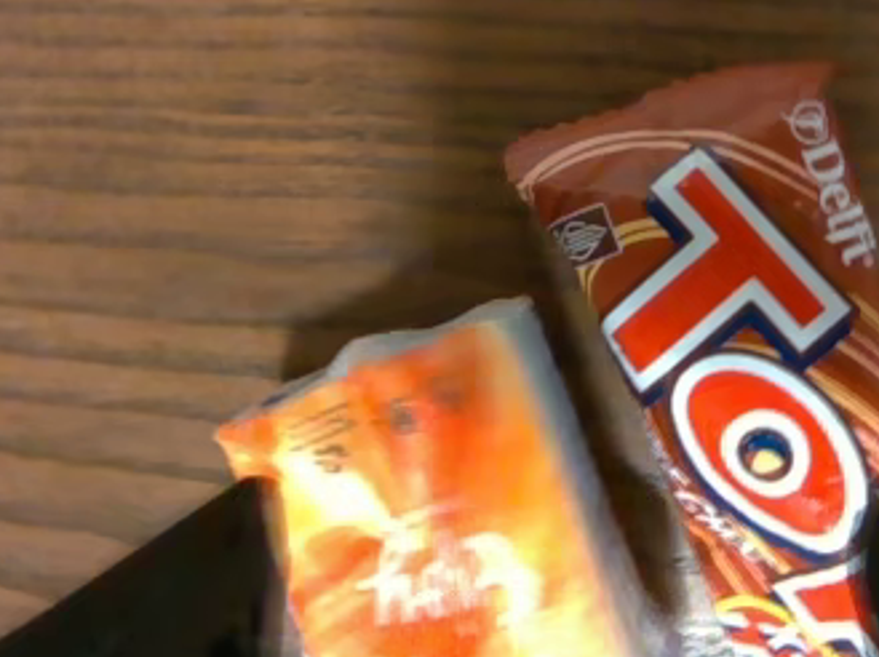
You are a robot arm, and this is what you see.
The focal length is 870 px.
Which direction and how far sideways to align the fingertips with the orange packet at column 450, row 551 in inches? Answer: Left 0.6 in
Estimate the distance between the camera and the orange packet at column 450, row 551. [inches] Answer: Approximately 4.8 in
